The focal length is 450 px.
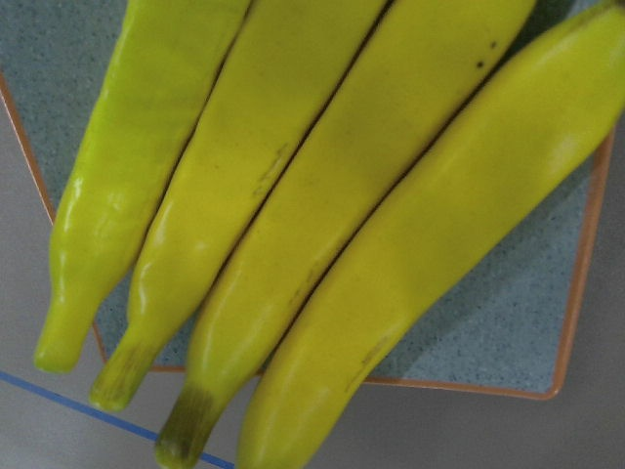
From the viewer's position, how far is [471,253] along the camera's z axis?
14.4 cm

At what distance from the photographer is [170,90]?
152mm

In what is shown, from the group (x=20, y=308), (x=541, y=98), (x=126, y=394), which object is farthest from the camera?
(x=20, y=308)

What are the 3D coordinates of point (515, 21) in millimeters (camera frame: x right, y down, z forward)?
(54, -57, 119)

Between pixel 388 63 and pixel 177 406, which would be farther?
pixel 177 406

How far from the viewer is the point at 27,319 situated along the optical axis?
32.0cm

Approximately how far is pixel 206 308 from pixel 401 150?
3.62 inches

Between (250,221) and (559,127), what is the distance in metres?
0.10

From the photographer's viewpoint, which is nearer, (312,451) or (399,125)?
(399,125)

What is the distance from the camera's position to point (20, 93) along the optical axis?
17.2cm

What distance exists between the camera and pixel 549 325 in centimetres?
17.2

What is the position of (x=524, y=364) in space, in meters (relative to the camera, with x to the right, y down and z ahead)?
(0.084, 0.051, 0.180)

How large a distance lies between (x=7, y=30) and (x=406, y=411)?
28.2cm

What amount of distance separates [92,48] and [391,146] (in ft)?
0.38

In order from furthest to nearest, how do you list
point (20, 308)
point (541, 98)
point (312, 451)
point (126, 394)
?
point (20, 308)
point (312, 451)
point (126, 394)
point (541, 98)

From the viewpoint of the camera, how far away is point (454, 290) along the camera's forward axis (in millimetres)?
185

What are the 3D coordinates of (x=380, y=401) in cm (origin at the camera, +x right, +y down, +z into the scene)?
(4.3, 10.5, 28.9)

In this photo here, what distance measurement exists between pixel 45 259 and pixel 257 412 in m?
0.20

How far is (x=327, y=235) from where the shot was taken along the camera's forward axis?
0.16 meters

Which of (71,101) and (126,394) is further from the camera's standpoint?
(71,101)

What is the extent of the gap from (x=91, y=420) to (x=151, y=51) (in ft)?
1.05

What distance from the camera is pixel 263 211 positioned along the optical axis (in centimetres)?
16.5

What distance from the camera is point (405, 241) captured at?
14.6cm
